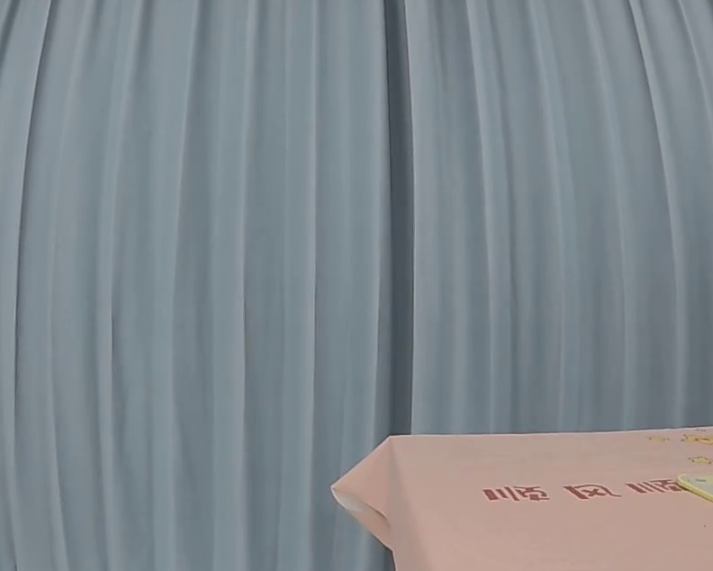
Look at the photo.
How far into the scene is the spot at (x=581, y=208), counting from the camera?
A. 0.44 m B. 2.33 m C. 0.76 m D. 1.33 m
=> D
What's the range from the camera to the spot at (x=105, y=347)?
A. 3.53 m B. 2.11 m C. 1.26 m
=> C
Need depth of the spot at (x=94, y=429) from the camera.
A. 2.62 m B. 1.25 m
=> B
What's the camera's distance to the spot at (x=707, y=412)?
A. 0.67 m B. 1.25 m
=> B
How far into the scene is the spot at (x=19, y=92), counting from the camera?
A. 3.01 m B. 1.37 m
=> B
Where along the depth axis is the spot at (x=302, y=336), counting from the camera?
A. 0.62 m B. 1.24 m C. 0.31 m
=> B
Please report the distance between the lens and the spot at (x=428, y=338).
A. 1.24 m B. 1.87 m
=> A
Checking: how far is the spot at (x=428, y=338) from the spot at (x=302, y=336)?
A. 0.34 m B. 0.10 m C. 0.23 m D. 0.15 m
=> A
